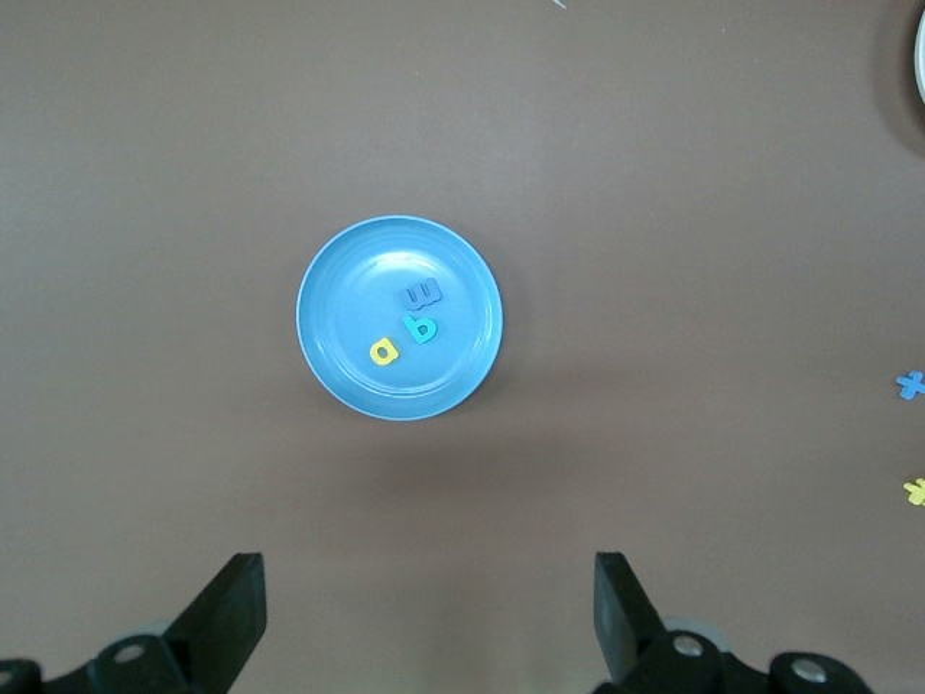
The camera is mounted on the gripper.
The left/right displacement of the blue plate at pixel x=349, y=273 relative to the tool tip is 10.5 cm left.
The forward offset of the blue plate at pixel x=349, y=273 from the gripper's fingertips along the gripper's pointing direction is 39.0 cm.
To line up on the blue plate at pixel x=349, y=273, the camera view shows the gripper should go up.
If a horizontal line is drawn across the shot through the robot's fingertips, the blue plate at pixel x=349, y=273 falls above it.
